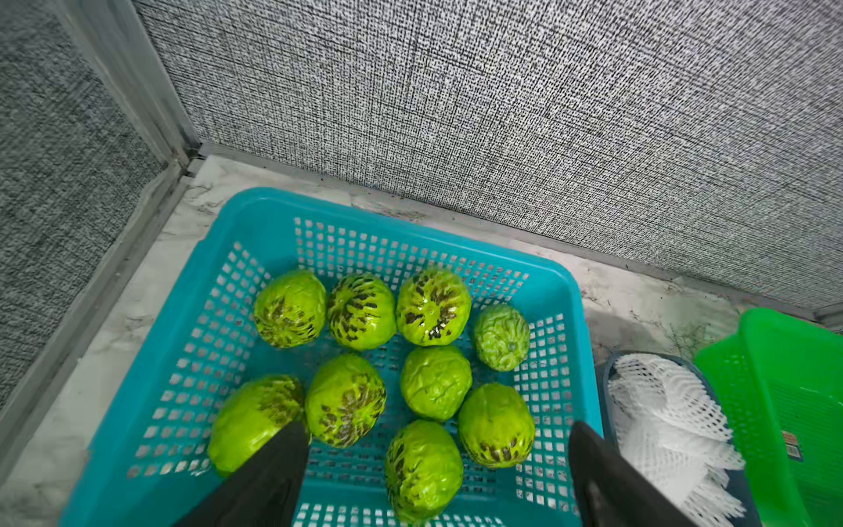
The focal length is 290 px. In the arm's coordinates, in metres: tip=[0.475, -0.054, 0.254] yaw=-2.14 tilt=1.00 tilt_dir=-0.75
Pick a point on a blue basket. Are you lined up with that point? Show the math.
Blue basket: at (388, 227)
Where the gripper would land if it went straight down: (366, 439)
Error right in the picture: about -0.005 m (measured parallel to the ground, though from here the point appears right of the landing spot)
Error up in the picture: about 0.169 m
Picture right, in the arm's axes = (cos(yaw), sin(yaw)) = (cos(-2.14), sin(-2.14)) = (-0.539, -0.842)
Picture up, in the arm's axes = (-sin(yaw), cos(yaw)) = (0.842, -0.539)
Move = error right * picture right + error up * picture up = -0.005 * (-0.539, -0.842) + 0.169 * (0.842, -0.539) = (0.145, -0.087) m
New position = tip + move = (0.475, -0.054) + (0.145, -0.087) = (0.620, -0.141) m
Distance to move = sqrt(0.145^2 + (-0.087)^2) = 0.169 m
Lined up (within 0.02 m)? 0.169 >= 0.02, so no
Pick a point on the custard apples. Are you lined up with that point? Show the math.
Custard apples: at (434, 306)
Where the gripper would land if it went straight down: (366, 439)
Error right in the picture: about 0.045 m
Error up in the picture: about 0.102 m
Picture right, in the arm's axes = (cos(yaw), sin(yaw)) = (cos(-2.14), sin(-2.14)) = (-0.539, -0.842)
Picture up, in the arm's axes = (-sin(yaw), cos(yaw)) = (0.842, -0.539)
Move = error right * picture right + error up * picture up = 0.045 * (-0.539, -0.842) + 0.102 * (0.842, -0.539) = (0.062, -0.093) m
New position = tip + move = (0.475, -0.054) + (0.062, -0.093) = (0.537, -0.147) m
Distance to move = sqrt(0.062^2 + (-0.093)^2) = 0.112 m
Lined up (within 0.02 m)? 0.112 >= 0.02, so no
